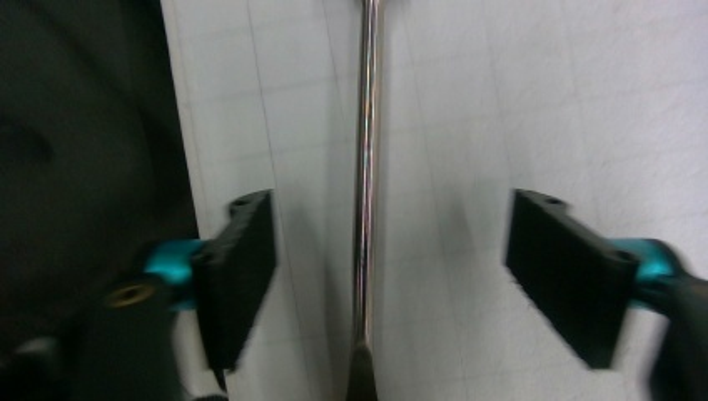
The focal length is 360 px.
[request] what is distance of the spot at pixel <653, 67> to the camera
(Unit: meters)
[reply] 0.11 m from the camera.
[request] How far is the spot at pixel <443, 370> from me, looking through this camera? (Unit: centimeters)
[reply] About 11 cm from the camera.
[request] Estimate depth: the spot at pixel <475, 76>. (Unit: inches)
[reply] Around 4 in.
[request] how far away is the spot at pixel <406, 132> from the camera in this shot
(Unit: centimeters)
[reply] The camera is 11 cm from the spot at pixel <406, 132>.
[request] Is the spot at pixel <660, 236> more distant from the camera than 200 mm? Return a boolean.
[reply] False
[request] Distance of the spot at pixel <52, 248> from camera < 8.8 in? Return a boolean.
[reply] True
